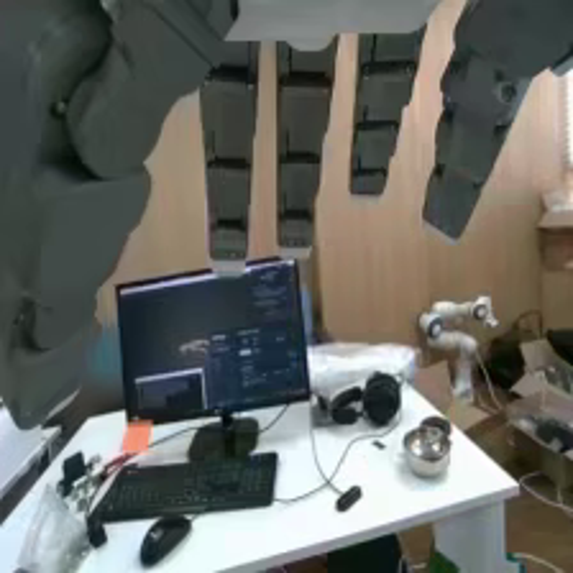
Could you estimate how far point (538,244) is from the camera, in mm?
Point (538,244) sits about 2971 millimetres away.

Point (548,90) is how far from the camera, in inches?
About 113.1 inches from the camera.

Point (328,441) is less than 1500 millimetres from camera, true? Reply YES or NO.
YES.

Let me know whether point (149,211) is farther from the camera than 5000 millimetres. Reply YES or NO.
NO.

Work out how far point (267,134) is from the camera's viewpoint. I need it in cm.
Its depth is about 271.3 centimetres.

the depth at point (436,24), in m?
2.637 metres.

